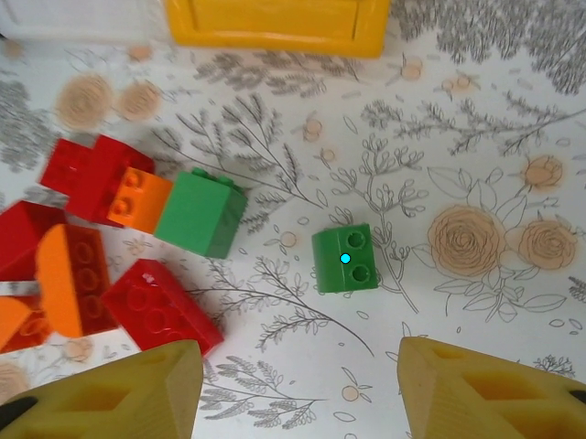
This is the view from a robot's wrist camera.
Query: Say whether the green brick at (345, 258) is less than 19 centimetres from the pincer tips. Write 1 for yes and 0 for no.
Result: 1
